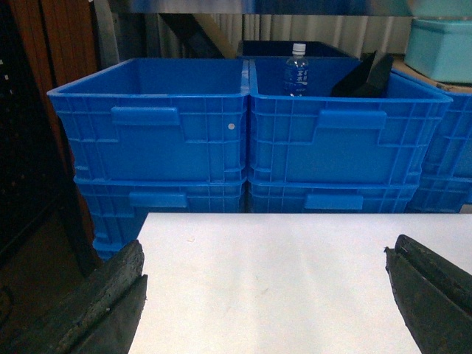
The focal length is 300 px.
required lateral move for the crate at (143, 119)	Left
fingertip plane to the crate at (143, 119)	0.37 m
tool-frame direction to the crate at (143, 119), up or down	Down
